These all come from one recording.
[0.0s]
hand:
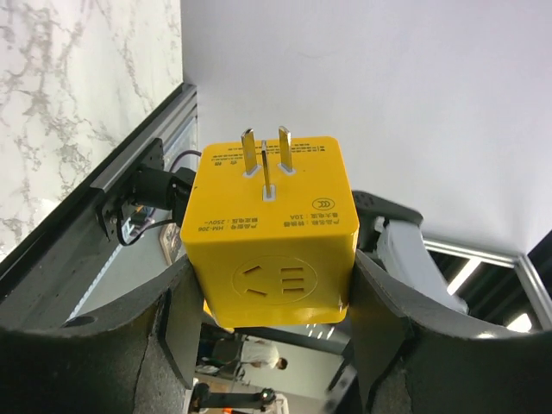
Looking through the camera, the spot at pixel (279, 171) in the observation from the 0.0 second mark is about 0.13 m away.
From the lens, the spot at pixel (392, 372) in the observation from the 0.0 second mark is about 0.07 m away.
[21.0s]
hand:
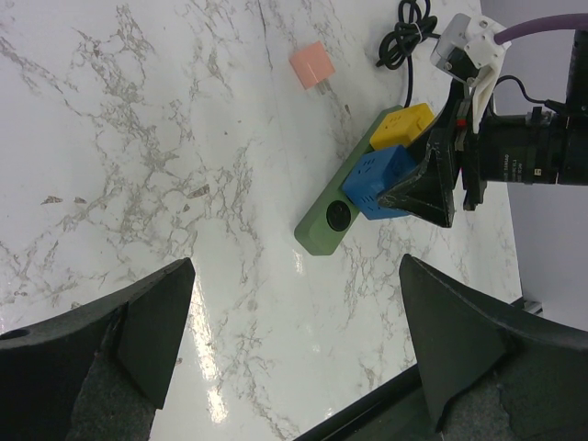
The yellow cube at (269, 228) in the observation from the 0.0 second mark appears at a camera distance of 0.11 m.
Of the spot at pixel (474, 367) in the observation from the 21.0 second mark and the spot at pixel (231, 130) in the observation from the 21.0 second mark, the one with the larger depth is the spot at pixel (231, 130) in the observation from the 21.0 second mark.
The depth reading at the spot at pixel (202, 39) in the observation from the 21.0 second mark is 0.38 m.
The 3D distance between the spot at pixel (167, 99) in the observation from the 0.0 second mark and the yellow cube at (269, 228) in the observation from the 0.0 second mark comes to 0.62 m.
